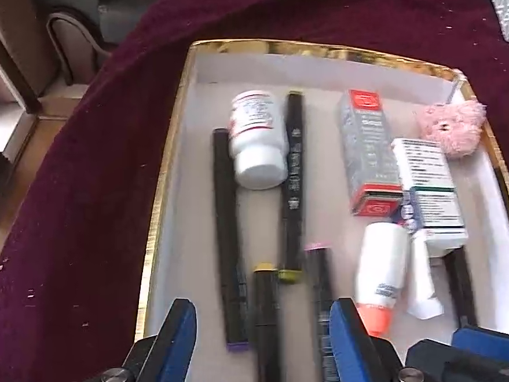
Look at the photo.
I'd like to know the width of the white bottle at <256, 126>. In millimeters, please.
35 mm
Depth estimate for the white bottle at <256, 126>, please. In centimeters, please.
21.2 cm
